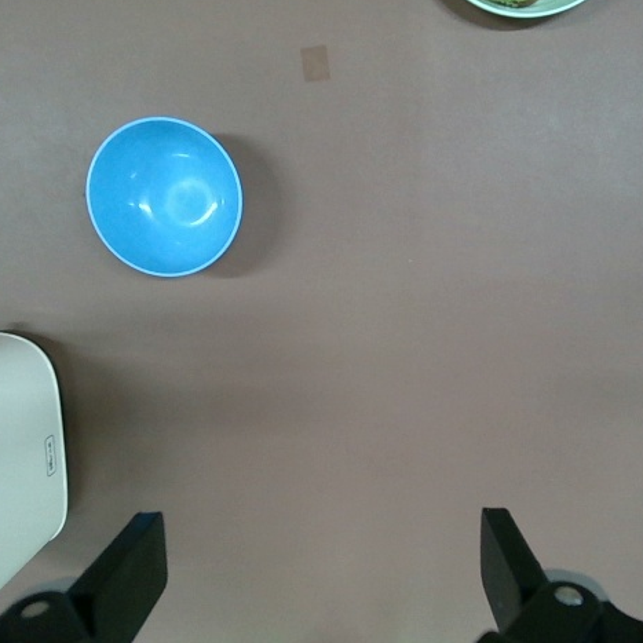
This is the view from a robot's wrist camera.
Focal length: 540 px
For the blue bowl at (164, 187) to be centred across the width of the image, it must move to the right.
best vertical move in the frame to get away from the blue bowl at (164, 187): down
